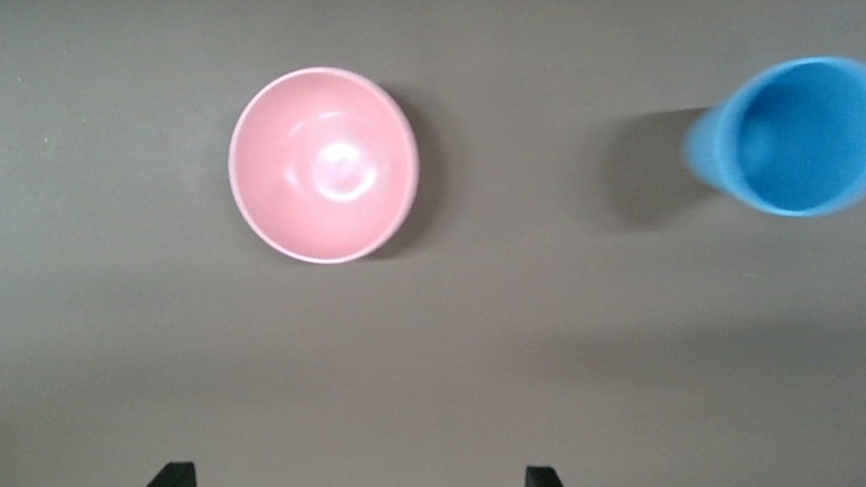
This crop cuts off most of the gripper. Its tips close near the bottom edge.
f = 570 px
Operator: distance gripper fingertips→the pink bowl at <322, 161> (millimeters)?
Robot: 315 mm.
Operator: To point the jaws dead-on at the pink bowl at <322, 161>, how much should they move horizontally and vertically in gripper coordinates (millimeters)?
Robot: 49 mm left, 114 mm up.
